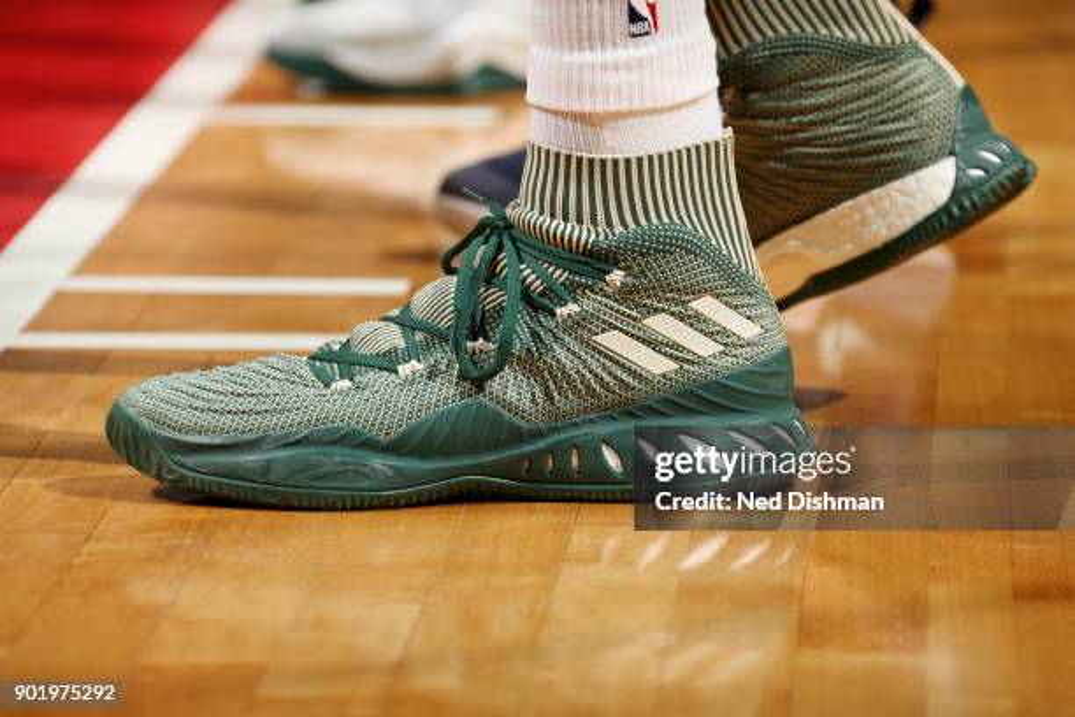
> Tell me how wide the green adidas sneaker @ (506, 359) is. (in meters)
Something like 0.133 meters.
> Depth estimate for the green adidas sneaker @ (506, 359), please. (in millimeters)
The green adidas sneaker @ (506, 359) sits about 1409 millimeters away.
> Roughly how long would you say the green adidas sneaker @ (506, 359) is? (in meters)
around 0.309 meters
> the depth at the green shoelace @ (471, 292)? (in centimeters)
Roughly 142.2 centimeters.
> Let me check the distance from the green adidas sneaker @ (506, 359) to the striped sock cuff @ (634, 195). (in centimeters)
Around 9.7 centimeters, point to point.
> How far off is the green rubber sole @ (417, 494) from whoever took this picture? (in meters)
It's about 1.413 meters away.
